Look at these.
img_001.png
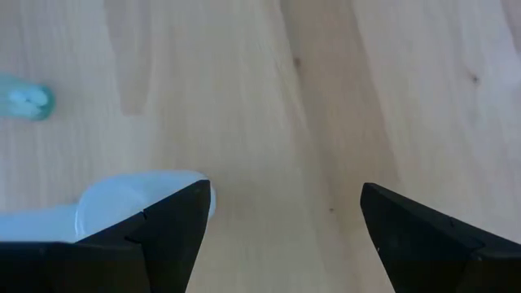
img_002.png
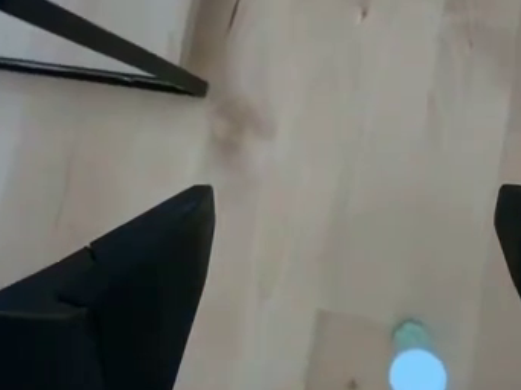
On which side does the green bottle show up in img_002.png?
right
